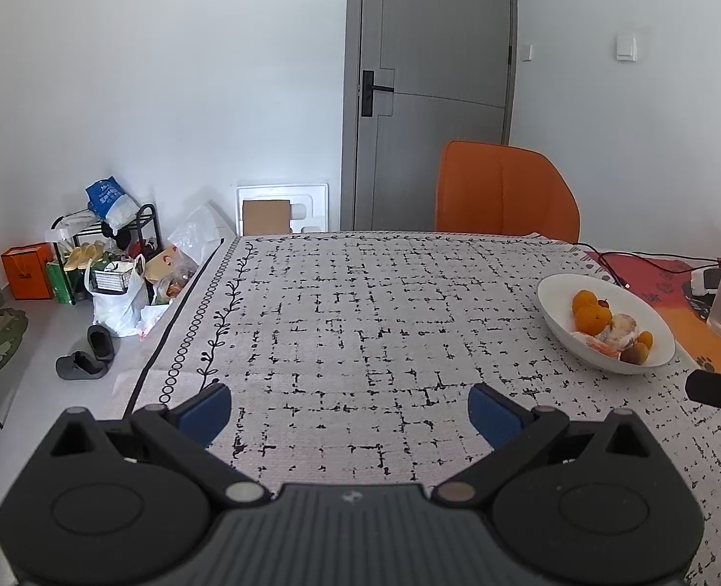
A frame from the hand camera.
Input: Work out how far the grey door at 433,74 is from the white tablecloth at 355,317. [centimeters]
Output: approx 162.3 centimeters
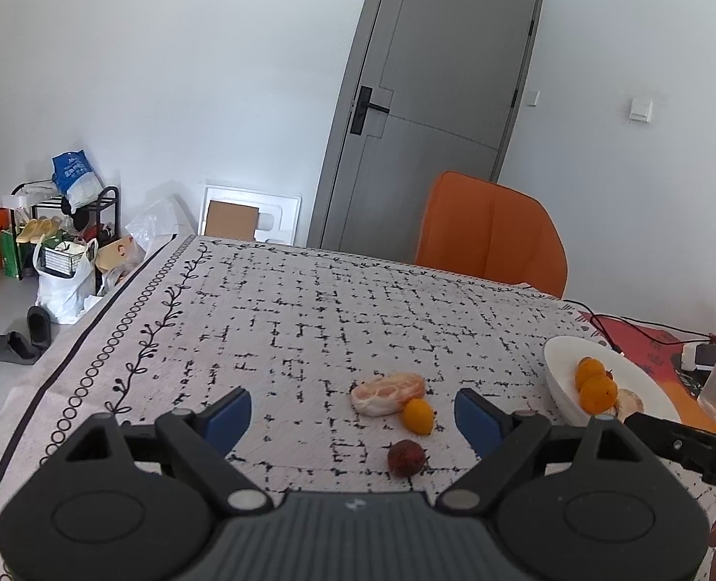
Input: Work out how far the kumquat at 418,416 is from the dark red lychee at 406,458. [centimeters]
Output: approx 4.5 centimeters
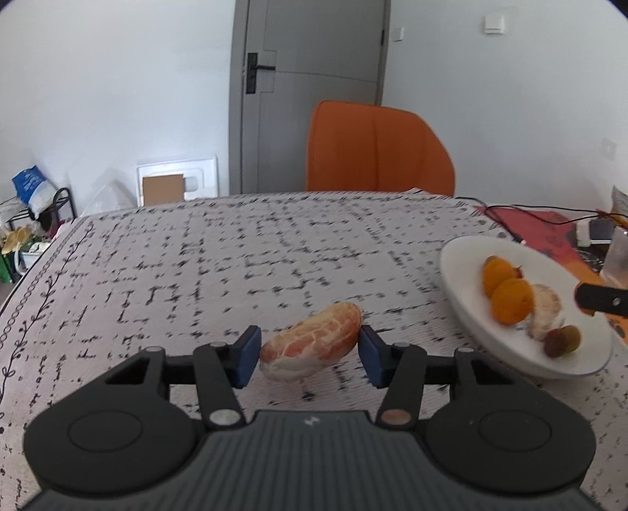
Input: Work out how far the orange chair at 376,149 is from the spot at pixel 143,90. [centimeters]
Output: approx 127.5 centimeters
